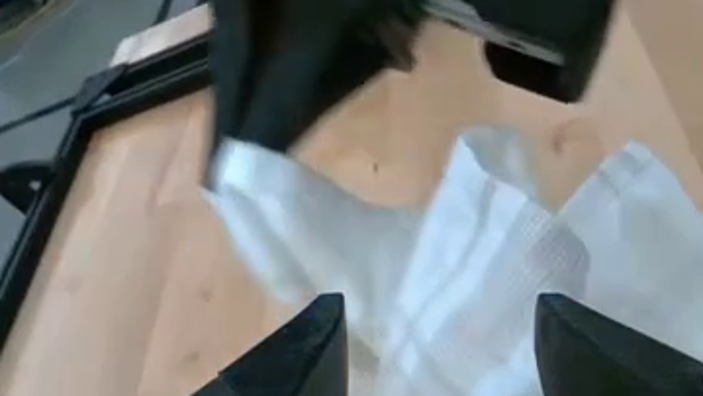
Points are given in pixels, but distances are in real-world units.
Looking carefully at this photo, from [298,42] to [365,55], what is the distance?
2.9 centimetres

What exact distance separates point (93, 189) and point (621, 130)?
1.613 feet

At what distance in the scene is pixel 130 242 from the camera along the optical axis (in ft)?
1.82

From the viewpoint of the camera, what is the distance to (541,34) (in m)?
0.16

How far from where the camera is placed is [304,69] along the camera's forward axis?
0.20m

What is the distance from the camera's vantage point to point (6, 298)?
1.827 feet

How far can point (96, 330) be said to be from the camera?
497 millimetres

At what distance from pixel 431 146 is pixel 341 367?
38.0cm

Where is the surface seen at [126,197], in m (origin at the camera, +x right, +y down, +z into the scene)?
(-0.209, 0.000, 0.603)

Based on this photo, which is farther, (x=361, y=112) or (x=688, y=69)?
(x=361, y=112)

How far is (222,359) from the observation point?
41.9 centimetres

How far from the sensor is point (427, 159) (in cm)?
45.4

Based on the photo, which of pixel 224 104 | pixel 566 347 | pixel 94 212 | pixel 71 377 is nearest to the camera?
pixel 566 347

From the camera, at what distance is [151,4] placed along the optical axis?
3485 millimetres

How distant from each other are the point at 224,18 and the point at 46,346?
410mm

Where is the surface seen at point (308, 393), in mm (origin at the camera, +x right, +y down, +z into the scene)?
(-5, 23, 73)

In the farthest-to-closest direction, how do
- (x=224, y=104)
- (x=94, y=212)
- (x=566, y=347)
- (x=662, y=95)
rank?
(x=94, y=212) → (x=662, y=95) → (x=224, y=104) → (x=566, y=347)

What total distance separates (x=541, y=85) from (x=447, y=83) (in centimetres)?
29.4

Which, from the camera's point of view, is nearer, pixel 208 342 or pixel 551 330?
pixel 551 330

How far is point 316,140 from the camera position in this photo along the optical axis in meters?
0.53

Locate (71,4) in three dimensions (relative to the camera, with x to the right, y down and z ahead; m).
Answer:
(-1.761, -1.215, 4.140)

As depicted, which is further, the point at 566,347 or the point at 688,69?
the point at 688,69

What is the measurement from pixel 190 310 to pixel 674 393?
1.407 ft
